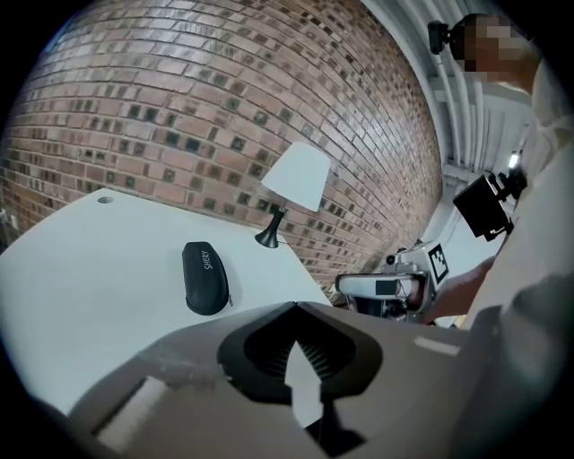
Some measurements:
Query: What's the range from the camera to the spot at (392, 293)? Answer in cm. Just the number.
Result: 15.2
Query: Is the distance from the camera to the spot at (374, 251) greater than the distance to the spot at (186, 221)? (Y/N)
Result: Y
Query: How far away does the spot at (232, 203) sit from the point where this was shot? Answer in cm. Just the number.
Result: 49.7
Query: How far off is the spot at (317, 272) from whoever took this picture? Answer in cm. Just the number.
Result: 93.5
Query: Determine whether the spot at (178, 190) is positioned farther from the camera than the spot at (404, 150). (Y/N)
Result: N
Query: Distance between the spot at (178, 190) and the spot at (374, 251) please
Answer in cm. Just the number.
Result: 148.3
